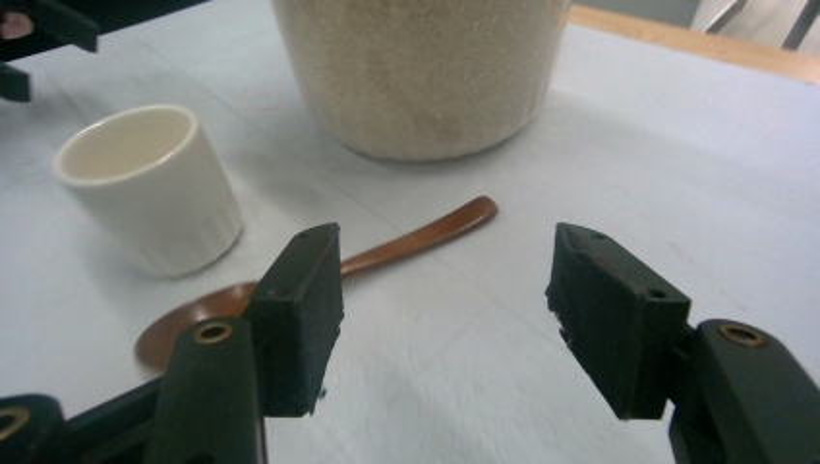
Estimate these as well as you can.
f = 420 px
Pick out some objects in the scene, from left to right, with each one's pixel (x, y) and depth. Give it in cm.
white ceramic cup: [153, 180], 17.9 cm
brown wooden spoon: [153, 347], 18.5 cm
beige container: [405, 80], 21.1 cm

